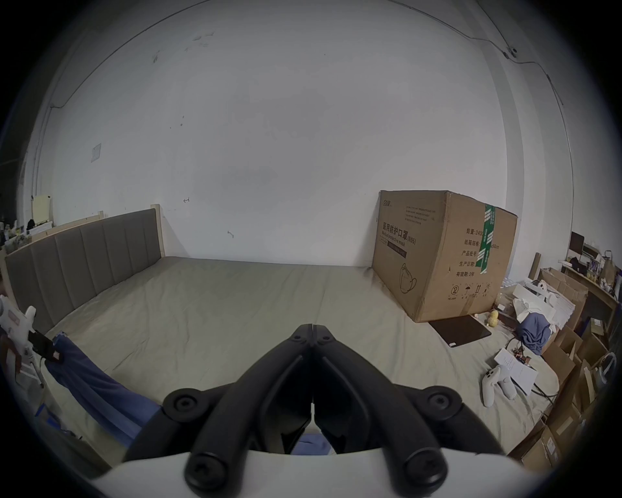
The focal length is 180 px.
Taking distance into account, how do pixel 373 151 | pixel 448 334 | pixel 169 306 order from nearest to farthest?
pixel 448 334 < pixel 169 306 < pixel 373 151

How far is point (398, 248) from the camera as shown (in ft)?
2.691

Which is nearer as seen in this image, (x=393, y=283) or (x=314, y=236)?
(x=393, y=283)

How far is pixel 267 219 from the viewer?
109.1 centimetres

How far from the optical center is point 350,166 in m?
1.013

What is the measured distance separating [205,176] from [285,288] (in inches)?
34.16

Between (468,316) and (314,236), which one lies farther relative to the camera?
(314,236)

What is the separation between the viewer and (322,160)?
1.001 meters

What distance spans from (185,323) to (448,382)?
0.828m

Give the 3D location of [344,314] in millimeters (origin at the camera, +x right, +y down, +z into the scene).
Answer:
(127, 243, 662)

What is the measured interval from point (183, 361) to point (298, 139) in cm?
115.3

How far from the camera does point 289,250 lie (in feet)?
3.772

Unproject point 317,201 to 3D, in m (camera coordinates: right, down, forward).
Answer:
(0.043, -0.283, 1.072)

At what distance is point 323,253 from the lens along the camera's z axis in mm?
1166

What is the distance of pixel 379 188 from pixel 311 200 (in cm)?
42.9

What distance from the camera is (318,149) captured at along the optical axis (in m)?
0.982

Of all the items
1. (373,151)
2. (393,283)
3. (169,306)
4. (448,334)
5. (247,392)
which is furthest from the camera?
(373,151)

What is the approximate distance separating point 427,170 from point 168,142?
1801mm

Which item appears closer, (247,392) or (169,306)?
(247,392)

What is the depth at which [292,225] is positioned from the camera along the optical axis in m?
1.108

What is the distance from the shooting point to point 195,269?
93.2cm

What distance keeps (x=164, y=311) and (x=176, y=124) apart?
1220 millimetres

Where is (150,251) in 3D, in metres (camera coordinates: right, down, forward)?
(-1.087, 0.013, 0.947)
